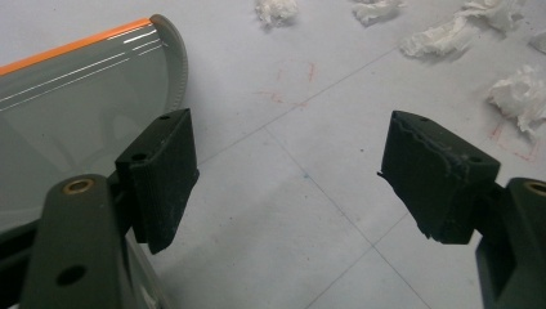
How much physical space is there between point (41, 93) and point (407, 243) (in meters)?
0.238

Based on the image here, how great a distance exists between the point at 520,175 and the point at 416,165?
126mm

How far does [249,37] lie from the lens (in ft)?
0.720

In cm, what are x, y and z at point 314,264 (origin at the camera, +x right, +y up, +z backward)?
(2.1, -5.3, -13.4)

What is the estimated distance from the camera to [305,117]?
18.0 cm

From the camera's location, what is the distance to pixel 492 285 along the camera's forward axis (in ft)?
0.214

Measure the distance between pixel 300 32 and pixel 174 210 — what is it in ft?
0.617

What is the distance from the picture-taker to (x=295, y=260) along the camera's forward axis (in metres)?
0.135

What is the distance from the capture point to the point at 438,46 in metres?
0.207

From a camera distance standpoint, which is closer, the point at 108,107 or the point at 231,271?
the point at 231,271

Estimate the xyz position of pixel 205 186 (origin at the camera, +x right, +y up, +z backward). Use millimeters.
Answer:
(-36, -18, -153)

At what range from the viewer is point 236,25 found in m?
0.227

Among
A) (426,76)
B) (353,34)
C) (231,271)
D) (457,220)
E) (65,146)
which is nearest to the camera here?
(457,220)

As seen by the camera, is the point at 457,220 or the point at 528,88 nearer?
the point at 457,220

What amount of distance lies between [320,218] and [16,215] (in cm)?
15.3

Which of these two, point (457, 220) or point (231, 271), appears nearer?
point (457, 220)

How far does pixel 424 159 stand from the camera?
86 mm

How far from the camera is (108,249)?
55 millimetres

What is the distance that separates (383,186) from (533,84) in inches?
4.85

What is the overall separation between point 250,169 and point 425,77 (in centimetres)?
14.7

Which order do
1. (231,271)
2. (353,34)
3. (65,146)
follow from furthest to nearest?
(353,34), (65,146), (231,271)

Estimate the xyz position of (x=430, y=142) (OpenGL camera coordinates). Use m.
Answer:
(0.048, 0.004, -0.084)

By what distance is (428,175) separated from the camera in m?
0.085
